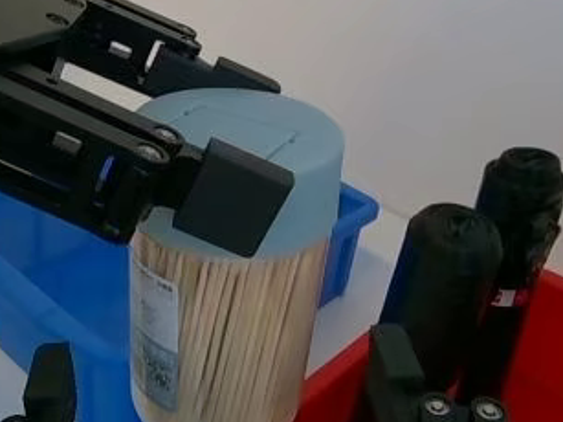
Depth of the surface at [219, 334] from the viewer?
I'd estimate 6.5 inches.

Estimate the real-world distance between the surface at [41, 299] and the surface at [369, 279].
9.9 inches or so.

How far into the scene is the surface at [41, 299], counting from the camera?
It's roughly 14.6 inches from the lens.

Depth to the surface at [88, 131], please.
The surface at [88, 131] sits about 4.7 inches away.

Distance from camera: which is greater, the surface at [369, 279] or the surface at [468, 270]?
The surface at [369, 279], it's more distant.

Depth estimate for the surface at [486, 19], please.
20.6 inches or so.

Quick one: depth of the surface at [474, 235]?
11.4 inches from the camera.

